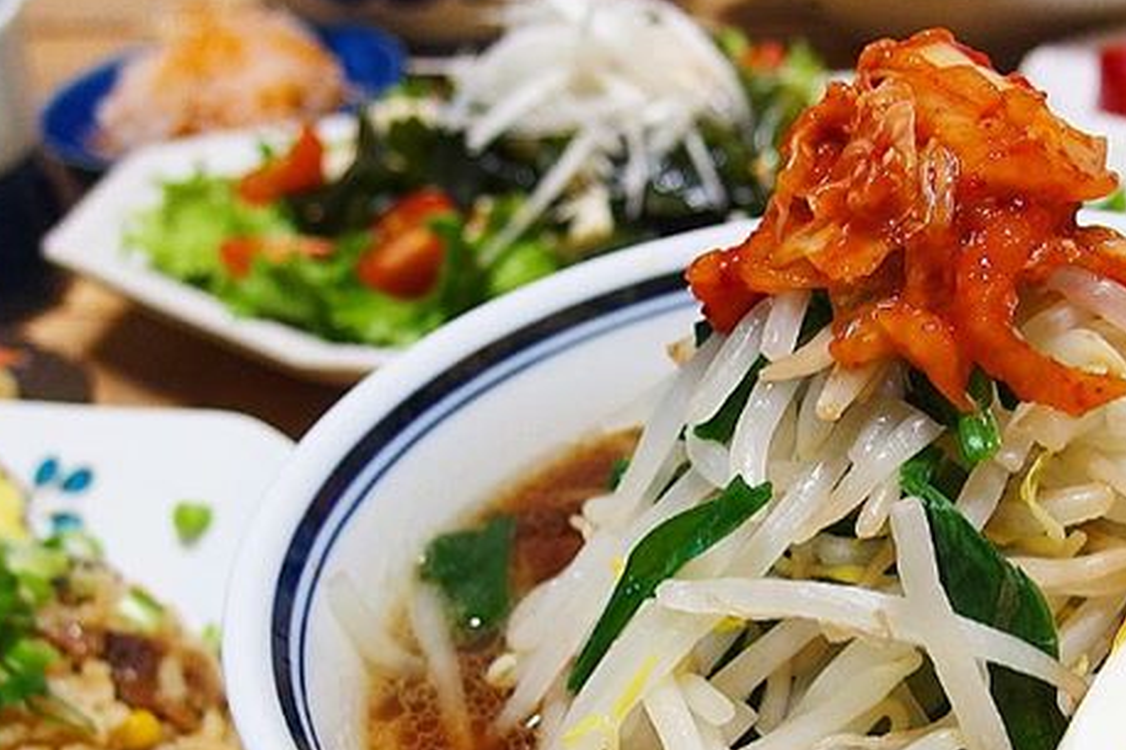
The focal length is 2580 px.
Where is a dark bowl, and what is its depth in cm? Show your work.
Location: (99, 79)
Edges: (40, 131), (404, 50)
Size in pixels = sqrt((404 - 40)**2 + (131 - 50)**2) = 373 px
True size ~ 9.4 cm
Distance = focal length * true size / size in pixels = 2580 * 9.4 / 373 = 65.0 cm
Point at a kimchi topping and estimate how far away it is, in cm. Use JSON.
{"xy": [947, 227], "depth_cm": 36.4}
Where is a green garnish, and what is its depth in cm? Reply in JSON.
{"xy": [1004, 611], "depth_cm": 37.2}
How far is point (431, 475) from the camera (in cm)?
41.5
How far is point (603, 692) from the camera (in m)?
0.379
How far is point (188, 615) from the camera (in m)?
0.480
